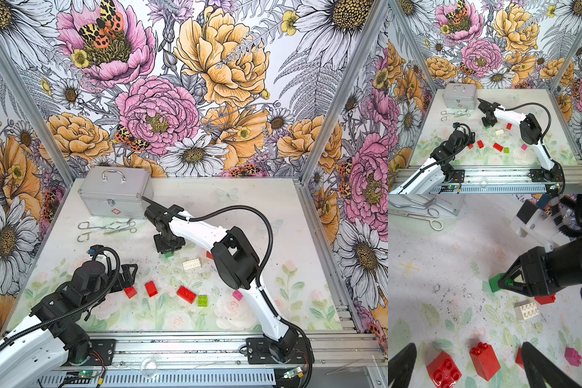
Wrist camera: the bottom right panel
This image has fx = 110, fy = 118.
Can you estimate how far the low red brick at (443,370) is from the taller red brick at (484,361)? In mm, please.
Answer: 69 millimeters
Is the spot at (497,296) set back farther from the camera than the spot at (438,272)?
Answer: Yes
Camera distance of the low red brick at (443,370)? In mm, please.
Answer: 140 millimeters
If I'm looking through this camera, how far away is the taller red brick at (484,361)? In mm, please.
Answer: 182 millimeters
What's the distance to the spot at (529,215) from the camera position? In mm, please.
Answer: 185 millimeters
